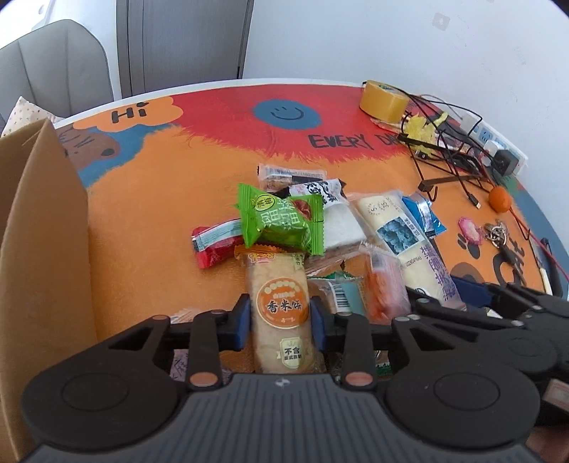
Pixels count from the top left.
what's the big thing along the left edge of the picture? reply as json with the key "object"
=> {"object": "brown cardboard box"}
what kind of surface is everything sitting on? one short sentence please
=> it's a table top with a colorful, mostly orange pattern.
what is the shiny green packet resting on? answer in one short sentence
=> the shiny green packet is resting on top of a pile of other snack packets.
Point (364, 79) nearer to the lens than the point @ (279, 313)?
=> No.
